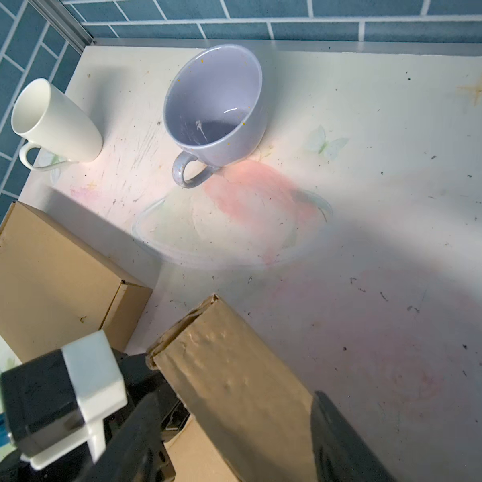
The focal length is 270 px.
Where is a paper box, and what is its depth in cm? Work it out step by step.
Pixel: (51, 292)
Edge pixels: (14, 351), (89, 246)
Size in the image = √((89 - 14)² + (351 - 246)²) = 129 px
Real size ≈ 16.9 cm
Distance from the camera = focal length · real size / size in the image = 270 · 16.9 / 129 = 35.4 cm
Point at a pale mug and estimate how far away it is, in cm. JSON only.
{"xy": [214, 113], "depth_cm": 36.5}
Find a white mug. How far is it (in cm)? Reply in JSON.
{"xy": [48, 121], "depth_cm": 37.3}
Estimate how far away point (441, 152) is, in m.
0.270
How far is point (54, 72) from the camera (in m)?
0.571
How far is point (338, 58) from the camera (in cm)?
33.3
